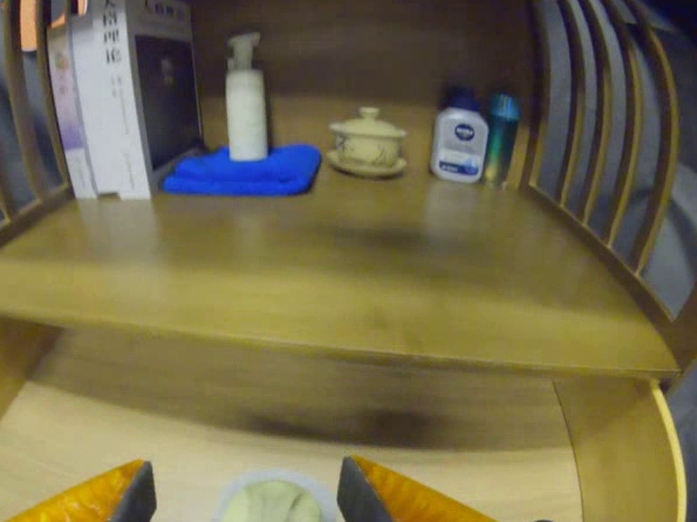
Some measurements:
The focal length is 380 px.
Input: Compute the depth of the countertop at (313, 277) in camera coordinates.
Output: about 0.218 meters
Input: Compute the depth of pixel (437, 172) in camera coordinates.
Output: about 0.455 meters
Input: Compute the depth of pixel (333, 318) in camera coordinates.
Output: about 0.186 meters
Input: Compute the depth of pixel (308, 240) in camera coordinates.
Output: about 0.261 meters
Input: Compute the depth of pixel (343, 263) in camera coordinates.
Output: about 0.237 meters
Input: Compute the depth of pixel (534, 369) in camera coordinates.
Output: about 0.172 meters
Input: Looking at this photo, is pixel (113, 266) farther from the camera than pixel (457, 90)? True or false?
Output: false
